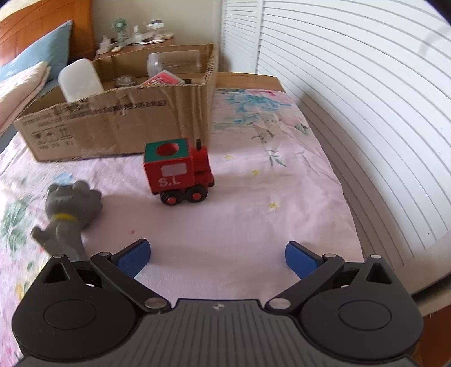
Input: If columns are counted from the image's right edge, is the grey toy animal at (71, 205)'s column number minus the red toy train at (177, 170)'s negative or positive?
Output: positive
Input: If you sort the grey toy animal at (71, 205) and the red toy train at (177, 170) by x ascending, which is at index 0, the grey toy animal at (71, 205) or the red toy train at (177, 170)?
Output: the grey toy animal
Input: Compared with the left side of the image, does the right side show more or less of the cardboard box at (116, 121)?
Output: less
